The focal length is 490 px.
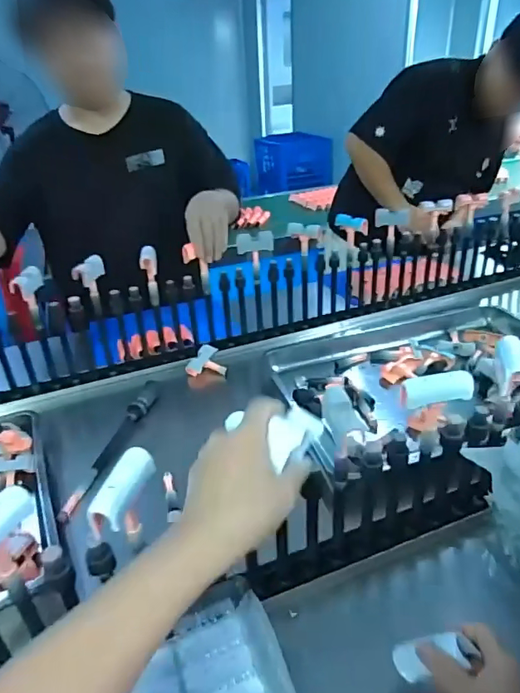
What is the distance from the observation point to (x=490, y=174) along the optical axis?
1.59 metres

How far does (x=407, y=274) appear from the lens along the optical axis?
48.34 inches

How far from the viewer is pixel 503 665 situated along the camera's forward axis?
0.43m

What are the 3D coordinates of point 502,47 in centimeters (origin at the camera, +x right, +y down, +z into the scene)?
(63.9, -78.5, 129.5)

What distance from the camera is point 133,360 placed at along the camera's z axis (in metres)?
1.06

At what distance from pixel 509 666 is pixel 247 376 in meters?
0.73

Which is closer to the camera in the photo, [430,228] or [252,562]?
[252,562]

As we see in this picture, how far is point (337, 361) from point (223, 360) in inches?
9.43

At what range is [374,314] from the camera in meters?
1.21

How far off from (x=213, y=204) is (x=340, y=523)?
0.67 m

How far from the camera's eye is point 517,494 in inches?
22.08

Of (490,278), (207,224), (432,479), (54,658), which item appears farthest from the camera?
(490,278)

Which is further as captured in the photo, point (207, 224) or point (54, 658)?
point (207, 224)

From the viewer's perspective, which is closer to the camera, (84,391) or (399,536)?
(399,536)

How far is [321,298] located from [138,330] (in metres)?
0.42

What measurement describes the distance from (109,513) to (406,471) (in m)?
0.35

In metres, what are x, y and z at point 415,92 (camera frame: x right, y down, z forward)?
(0.458, -0.747, 1.450)

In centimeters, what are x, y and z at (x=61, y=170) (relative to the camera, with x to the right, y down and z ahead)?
(-47.2, -41.7, 116.9)

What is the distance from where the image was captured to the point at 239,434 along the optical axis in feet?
1.21

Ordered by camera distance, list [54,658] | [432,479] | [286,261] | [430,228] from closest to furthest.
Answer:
[54,658] → [432,479] → [286,261] → [430,228]

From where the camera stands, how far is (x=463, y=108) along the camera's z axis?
148.5cm

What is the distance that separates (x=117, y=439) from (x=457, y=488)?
1.842 feet

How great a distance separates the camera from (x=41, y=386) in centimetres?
99.7
